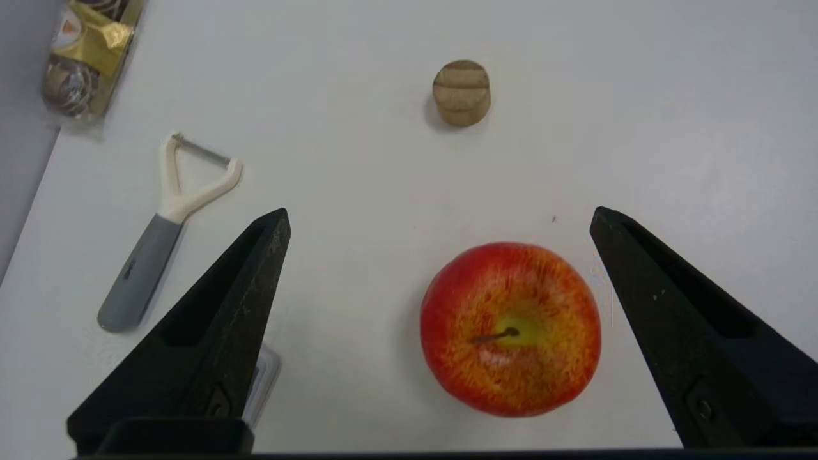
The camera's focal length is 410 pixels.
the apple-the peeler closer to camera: the apple
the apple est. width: 72 mm
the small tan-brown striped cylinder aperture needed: 31 mm
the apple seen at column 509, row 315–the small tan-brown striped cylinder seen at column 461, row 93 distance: 129 mm
